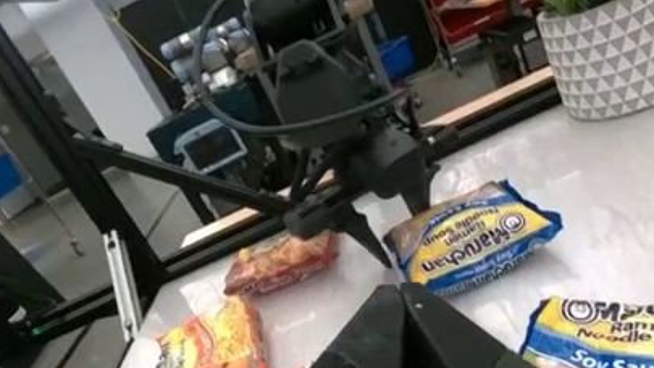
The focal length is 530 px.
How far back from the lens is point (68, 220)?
Around 5087 millimetres.
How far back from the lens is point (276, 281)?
Around 555 millimetres.
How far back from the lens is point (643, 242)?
Around 379 millimetres.
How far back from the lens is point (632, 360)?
Around 255 millimetres.
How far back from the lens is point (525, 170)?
Around 560 millimetres.
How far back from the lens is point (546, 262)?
Around 410 millimetres.
